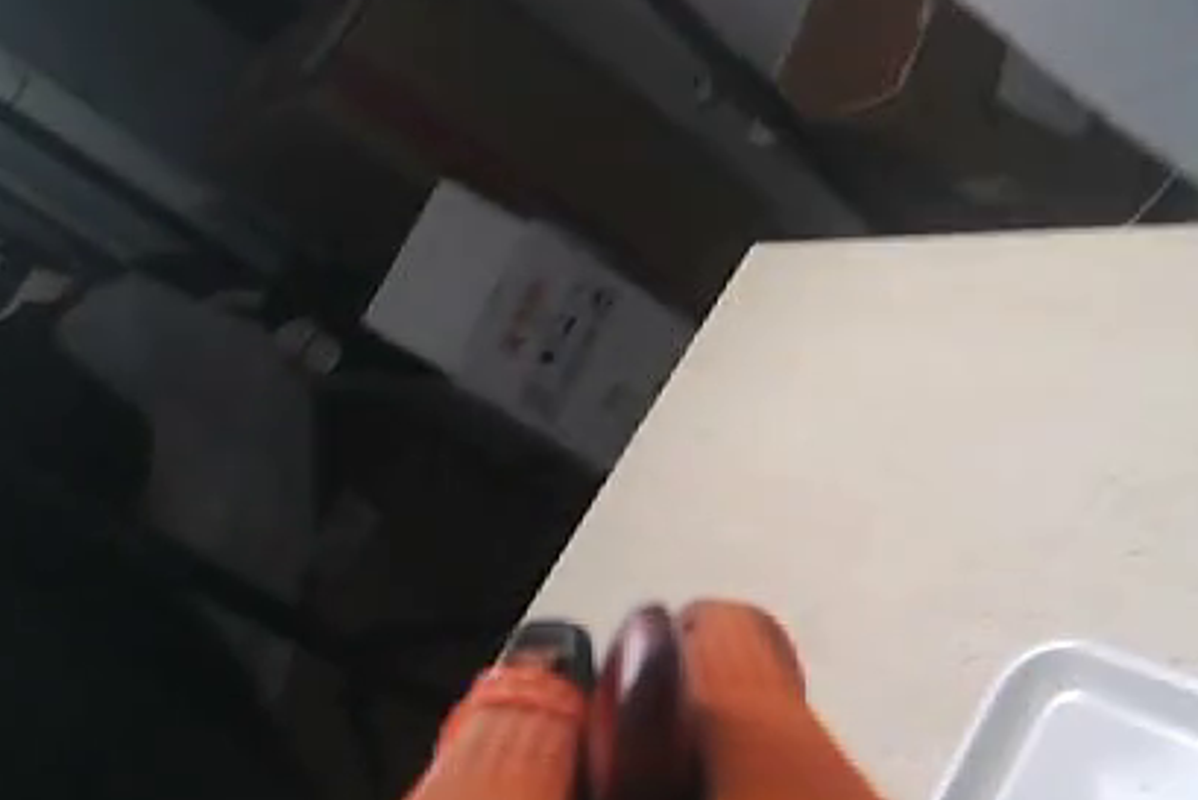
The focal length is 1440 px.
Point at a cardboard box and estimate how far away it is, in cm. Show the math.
Location: (490, 294)
Edges: (483, 396), (576, 243)
Apparent span = √((576 − 483)² + (396 − 243)²) = 179 px
Physical span ≈ 20.9 cm
Depth = focal length × physical span ÷ apparent span = 1440 × 20.9 ÷ 179 = 168.1 cm
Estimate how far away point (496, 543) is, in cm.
173.6
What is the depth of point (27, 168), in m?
2.771
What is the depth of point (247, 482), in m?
1.649
